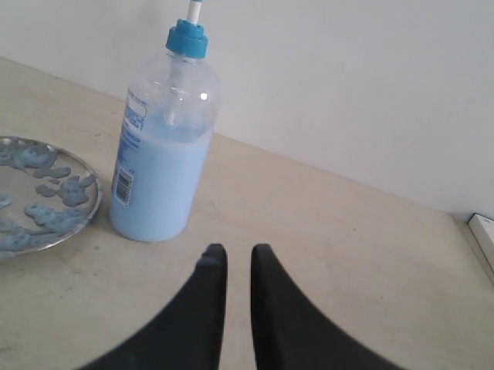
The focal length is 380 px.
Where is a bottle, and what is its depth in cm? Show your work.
Pixel: (172, 104)
Edge pixels: (124, 112), (212, 127)
Span in pixels = sqrt((212 - 124)**2 + (127 - 112)**2) = 89 px
Actual span ~ 8.0 cm
Depth = focal length * actual span / span in pixels = 380 * 8.0 / 89 = 34.2 cm
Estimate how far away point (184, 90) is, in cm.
33.0
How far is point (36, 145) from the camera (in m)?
0.46
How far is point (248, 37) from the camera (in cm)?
58.6
